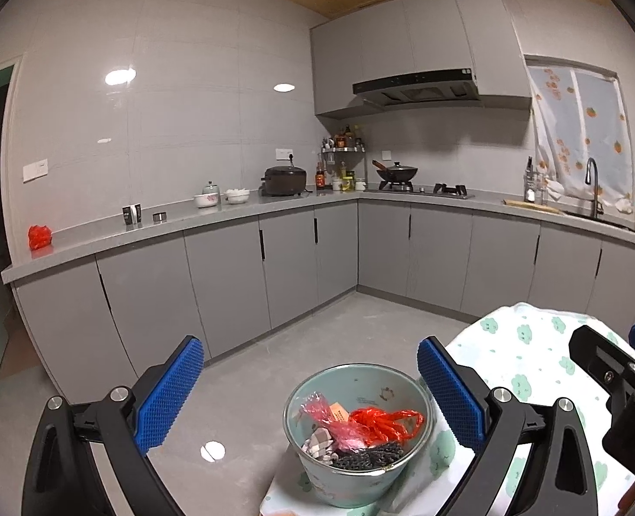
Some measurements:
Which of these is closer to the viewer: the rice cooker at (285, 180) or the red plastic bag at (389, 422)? the red plastic bag
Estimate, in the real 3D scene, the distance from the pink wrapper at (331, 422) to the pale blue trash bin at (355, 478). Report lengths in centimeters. ~11.8 centimetres
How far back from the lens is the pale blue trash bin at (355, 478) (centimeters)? ~24.3 centimetres
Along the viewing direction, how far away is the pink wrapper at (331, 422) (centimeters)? ~35.7 centimetres
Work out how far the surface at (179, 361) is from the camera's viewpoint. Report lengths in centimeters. ~8.8 centimetres
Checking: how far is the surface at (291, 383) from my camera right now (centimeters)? ~117.0 centimetres
